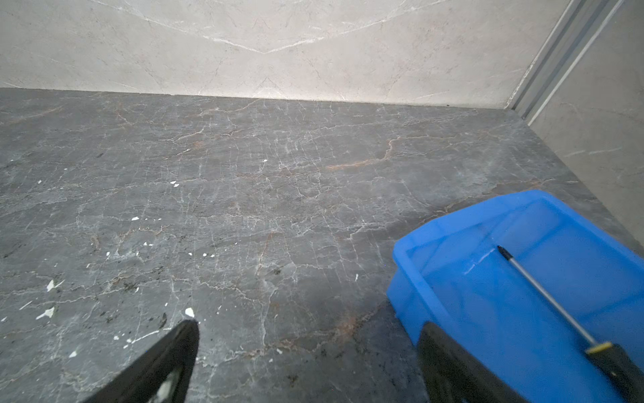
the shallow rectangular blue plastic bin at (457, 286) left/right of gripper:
right
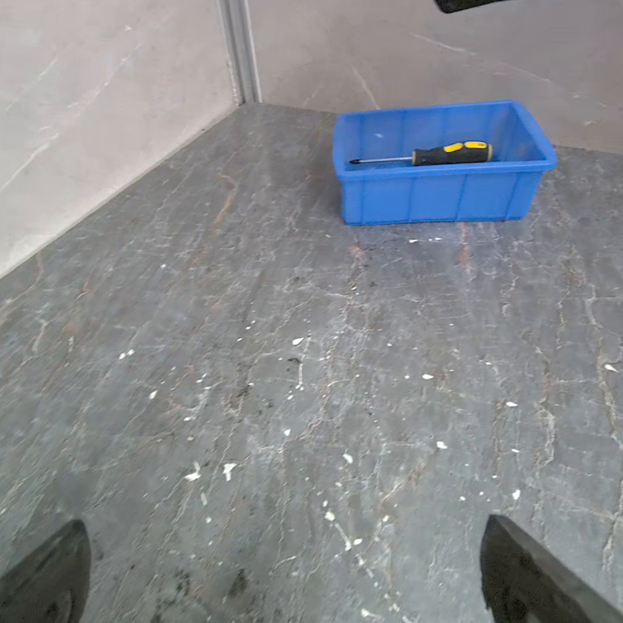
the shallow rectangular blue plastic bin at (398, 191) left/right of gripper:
right
